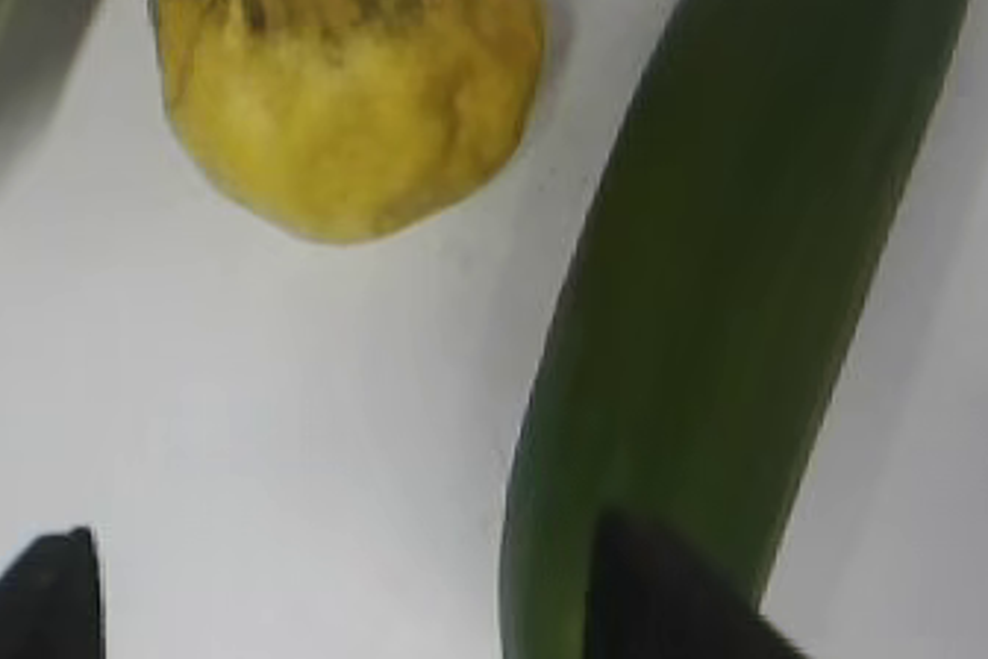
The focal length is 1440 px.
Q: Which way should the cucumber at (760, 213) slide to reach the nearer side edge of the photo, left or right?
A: right
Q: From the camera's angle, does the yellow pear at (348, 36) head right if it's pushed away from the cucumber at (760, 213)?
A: no
